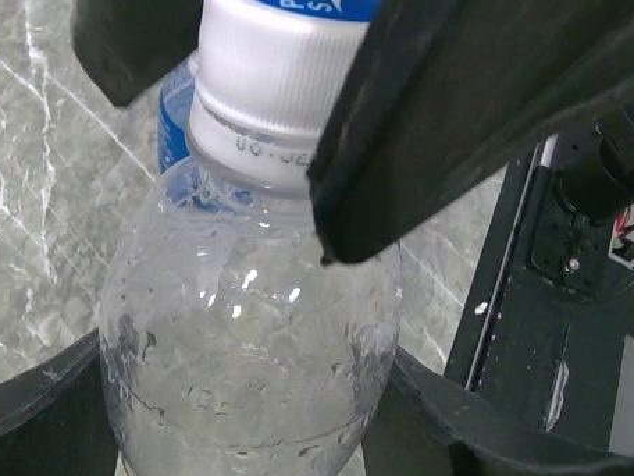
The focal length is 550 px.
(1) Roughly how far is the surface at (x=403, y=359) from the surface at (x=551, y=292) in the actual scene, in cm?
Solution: 42.4 centimeters.
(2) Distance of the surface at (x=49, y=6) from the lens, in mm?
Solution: 496 millimeters.
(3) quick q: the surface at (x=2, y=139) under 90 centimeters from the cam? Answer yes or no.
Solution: Yes.
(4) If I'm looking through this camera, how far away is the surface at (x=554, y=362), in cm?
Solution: 46.5 centimeters.
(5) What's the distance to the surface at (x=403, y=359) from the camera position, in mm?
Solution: 114 millimeters.
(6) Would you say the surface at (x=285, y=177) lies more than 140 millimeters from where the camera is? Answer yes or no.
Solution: No.
